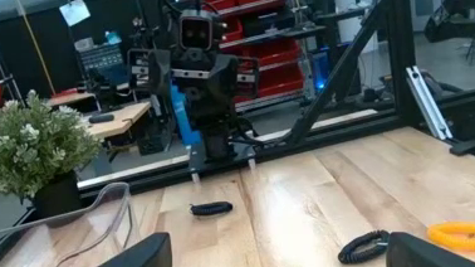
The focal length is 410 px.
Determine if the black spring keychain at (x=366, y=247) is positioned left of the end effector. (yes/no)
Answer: No.
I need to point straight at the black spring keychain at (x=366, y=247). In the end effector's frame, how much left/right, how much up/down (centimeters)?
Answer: 11.6 right; 15.5 down
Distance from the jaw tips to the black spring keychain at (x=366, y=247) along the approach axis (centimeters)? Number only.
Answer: 28.5
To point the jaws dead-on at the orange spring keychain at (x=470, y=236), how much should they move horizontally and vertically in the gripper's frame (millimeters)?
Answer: 217 right; 136 down
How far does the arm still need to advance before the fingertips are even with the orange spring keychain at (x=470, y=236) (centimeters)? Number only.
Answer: 27.3
